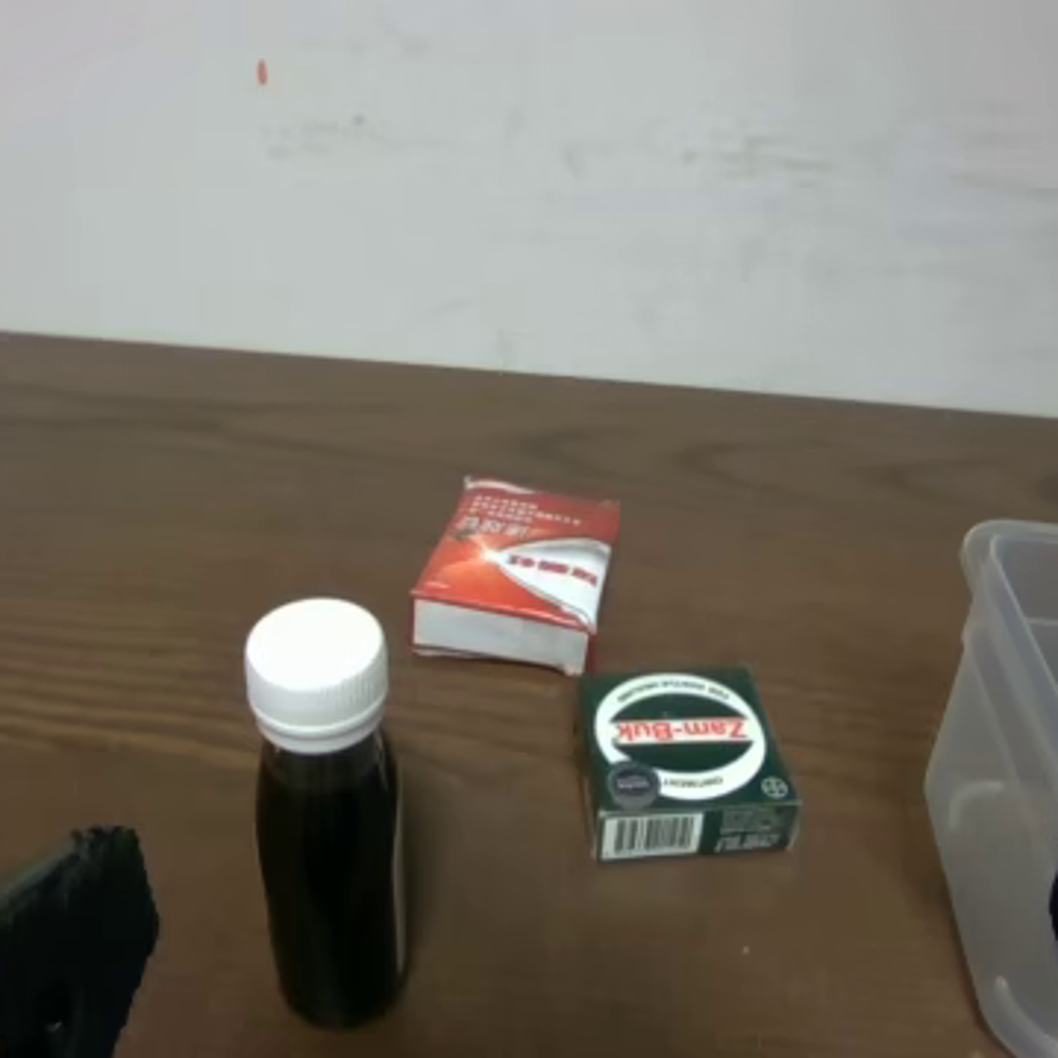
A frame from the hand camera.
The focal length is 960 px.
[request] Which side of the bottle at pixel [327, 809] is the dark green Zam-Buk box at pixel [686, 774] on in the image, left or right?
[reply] right
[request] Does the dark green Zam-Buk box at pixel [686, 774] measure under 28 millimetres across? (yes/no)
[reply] no
